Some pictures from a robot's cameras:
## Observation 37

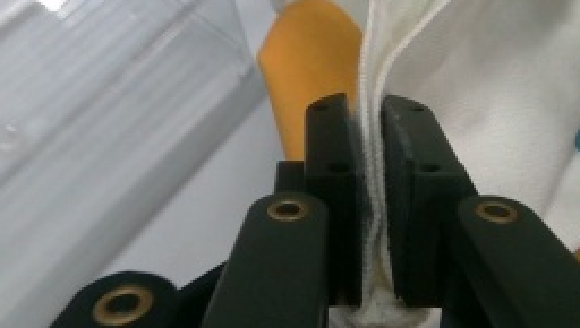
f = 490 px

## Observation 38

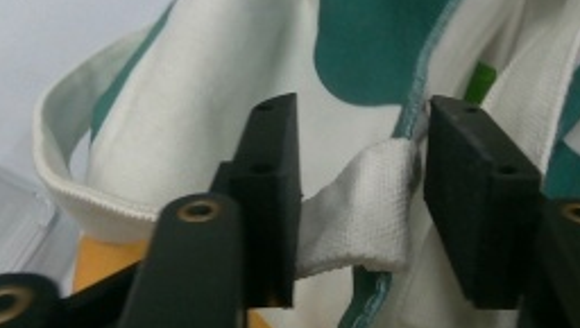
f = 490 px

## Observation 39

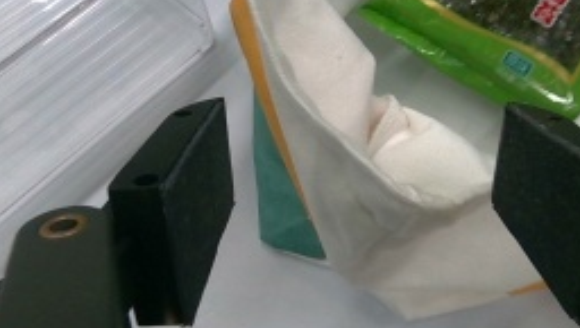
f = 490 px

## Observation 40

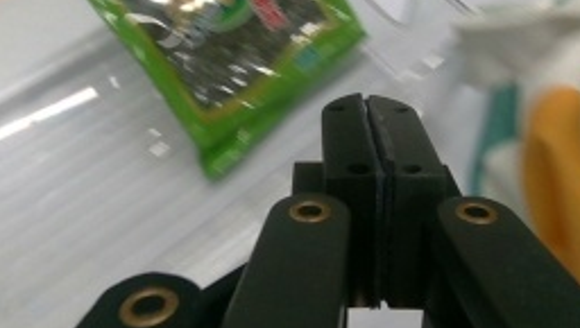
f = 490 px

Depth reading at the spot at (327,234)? 7.3 centimeters
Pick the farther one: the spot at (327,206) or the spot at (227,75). the spot at (227,75)
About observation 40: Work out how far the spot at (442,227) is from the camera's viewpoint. 7.4 centimeters
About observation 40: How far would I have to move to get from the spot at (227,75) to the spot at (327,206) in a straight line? 17.1 centimeters
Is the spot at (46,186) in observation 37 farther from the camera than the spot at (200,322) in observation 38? yes
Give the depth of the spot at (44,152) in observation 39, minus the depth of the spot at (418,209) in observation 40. 17.6 centimeters
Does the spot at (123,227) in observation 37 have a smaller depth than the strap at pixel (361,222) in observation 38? no
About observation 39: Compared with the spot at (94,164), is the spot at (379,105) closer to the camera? yes
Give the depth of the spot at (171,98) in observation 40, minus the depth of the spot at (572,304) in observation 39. 15.0 centimeters
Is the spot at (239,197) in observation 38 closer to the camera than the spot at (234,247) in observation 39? yes
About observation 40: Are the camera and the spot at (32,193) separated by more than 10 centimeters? yes
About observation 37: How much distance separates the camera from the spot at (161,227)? 26.2 centimeters
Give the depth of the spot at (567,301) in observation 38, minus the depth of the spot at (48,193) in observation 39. -19.0 centimeters
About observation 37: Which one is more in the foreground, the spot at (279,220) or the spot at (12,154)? the spot at (279,220)
